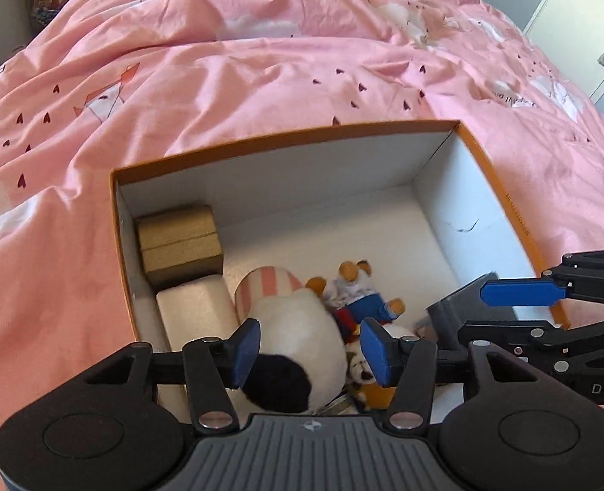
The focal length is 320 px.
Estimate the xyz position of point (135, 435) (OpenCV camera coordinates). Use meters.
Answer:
(-0.033, 0.037, 0.050)

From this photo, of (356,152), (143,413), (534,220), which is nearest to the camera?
(143,413)

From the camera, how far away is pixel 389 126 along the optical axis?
0.785 feet

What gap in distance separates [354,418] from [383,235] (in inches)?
10.97

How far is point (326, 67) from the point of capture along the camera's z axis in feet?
1.26

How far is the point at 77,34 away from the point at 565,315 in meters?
0.72

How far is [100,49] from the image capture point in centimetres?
33.0

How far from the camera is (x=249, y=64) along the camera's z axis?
0.38 metres

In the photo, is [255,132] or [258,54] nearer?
[255,132]

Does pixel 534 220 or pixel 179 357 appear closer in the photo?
pixel 179 357

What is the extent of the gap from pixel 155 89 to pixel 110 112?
6.3 cm

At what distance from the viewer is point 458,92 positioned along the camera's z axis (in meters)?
0.42

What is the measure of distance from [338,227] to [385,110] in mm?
171

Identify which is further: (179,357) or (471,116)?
(471,116)

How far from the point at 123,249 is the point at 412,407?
0.16 metres

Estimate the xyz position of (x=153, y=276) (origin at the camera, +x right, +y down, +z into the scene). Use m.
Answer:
(-0.105, 0.022, 0.212)

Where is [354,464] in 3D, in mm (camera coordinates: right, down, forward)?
(9, 39, 47)

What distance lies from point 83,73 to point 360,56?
410 millimetres

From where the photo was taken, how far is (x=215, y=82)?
1.109 ft

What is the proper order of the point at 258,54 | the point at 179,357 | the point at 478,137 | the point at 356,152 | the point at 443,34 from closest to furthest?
the point at 179,357
the point at 356,152
the point at 478,137
the point at 258,54
the point at 443,34

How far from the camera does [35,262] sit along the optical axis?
18.9 centimetres

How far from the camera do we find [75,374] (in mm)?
178

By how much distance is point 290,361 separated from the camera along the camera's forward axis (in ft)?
0.61
